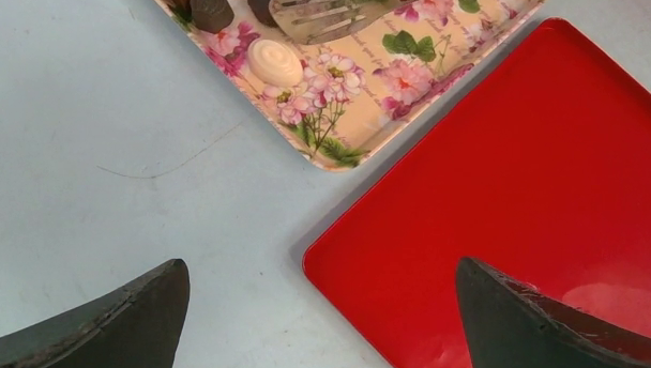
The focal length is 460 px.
the red lid at x=557, y=200 range from camera:
29 cm
the point at x=556, y=263 camera distance:
28 cm
the point at x=393, y=45 camera depth:
32 cm
the point at x=104, y=356 range from camera:
9 cm
camera depth of the point at x=607, y=218:
29 cm
distance camera to the point at x=187, y=241:
28 cm
the point at x=267, y=172 depth (from camera):
29 cm
depth to the point at x=557, y=47:
32 cm
